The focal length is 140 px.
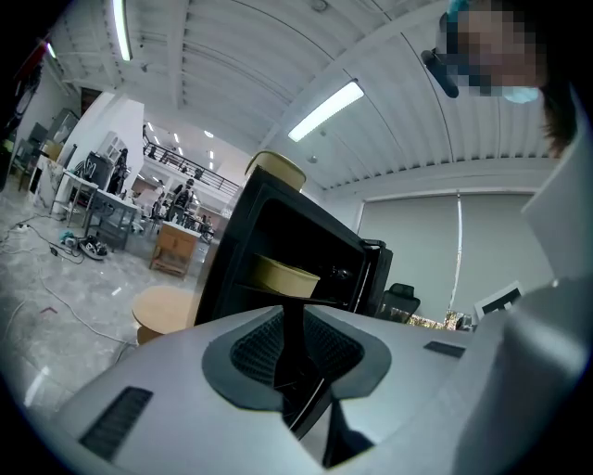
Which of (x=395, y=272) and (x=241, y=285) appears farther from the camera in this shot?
(x=395, y=272)

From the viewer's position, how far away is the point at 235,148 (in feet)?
8.334

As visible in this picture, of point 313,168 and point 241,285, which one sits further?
point 313,168

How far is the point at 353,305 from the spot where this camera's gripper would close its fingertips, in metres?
0.300

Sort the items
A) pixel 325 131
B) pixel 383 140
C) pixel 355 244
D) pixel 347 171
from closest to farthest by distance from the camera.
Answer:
pixel 355 244
pixel 383 140
pixel 325 131
pixel 347 171

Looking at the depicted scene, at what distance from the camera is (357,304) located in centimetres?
33.1

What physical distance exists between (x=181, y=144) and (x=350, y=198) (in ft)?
13.993

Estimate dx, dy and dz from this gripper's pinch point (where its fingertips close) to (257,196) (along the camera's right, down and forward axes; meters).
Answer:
(-0.058, -0.109, 0.074)

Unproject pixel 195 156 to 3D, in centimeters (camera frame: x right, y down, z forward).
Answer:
(-252.8, -208.8, 289.9)

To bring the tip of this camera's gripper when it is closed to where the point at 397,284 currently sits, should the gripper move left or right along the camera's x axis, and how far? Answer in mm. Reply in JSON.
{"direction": "right", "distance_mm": 1320}

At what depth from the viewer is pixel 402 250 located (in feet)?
5.846

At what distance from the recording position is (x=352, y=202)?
274.6 centimetres

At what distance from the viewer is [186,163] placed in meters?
3.028

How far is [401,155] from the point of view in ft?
5.249

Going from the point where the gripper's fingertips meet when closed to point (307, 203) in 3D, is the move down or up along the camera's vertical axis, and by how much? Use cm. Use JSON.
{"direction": "up", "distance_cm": 11.0}

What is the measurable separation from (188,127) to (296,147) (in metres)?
2.333

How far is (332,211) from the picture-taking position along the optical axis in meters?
3.176

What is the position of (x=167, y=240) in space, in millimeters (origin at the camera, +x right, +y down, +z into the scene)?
(-1730, 54, 1535)

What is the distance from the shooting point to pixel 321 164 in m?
2.587

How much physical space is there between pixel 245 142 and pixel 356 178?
233.9 cm

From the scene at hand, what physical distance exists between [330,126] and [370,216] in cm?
168.8

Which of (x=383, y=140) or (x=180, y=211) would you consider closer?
(x=383, y=140)

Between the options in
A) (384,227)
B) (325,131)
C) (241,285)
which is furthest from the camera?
(384,227)

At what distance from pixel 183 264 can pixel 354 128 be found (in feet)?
10.062

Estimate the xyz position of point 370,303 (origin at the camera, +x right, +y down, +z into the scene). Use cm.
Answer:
(19.6, 17.2, 31.4)

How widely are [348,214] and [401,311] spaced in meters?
1.996

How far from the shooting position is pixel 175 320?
465mm
